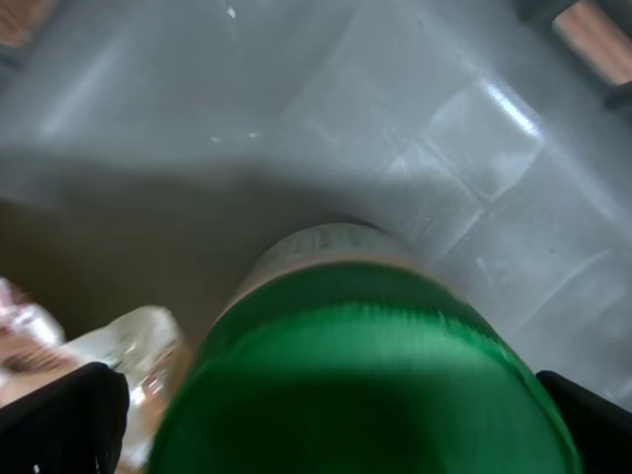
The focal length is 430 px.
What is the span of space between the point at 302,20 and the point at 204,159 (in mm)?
53

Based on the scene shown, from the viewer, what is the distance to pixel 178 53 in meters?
0.132

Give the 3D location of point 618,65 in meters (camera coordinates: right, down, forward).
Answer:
(0.077, -0.044, 0.107)

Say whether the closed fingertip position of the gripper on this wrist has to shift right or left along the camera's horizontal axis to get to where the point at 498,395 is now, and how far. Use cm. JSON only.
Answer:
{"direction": "right", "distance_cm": 2.5}

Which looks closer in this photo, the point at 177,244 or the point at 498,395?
the point at 498,395

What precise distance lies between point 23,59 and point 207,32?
0.052 m

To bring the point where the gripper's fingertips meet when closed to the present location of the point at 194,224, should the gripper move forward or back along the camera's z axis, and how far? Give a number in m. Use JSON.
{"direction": "forward", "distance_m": 0.045}

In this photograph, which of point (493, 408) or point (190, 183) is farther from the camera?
point (190, 183)

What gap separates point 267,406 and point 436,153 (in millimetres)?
102

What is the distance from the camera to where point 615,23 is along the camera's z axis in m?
0.098

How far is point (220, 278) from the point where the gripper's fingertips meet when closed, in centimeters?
6.1

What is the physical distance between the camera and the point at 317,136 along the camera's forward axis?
136 millimetres

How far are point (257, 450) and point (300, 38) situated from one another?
0.380 feet

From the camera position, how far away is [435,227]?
140mm

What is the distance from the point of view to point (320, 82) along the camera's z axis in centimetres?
13.3

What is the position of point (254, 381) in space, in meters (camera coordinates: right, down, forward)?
(-0.009, 0.020, 0.060)

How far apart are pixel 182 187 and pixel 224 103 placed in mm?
30

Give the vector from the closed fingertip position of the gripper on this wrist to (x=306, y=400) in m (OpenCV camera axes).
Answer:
(-0.002, -0.011, -0.035)

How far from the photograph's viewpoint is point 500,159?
136 mm

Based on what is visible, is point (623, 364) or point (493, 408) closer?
point (493, 408)

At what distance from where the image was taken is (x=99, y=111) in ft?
0.441

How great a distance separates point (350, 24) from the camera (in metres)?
0.131

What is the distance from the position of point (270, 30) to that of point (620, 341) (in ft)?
0.510

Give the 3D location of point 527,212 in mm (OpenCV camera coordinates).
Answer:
(69, -8, 139)

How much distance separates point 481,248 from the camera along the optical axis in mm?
141
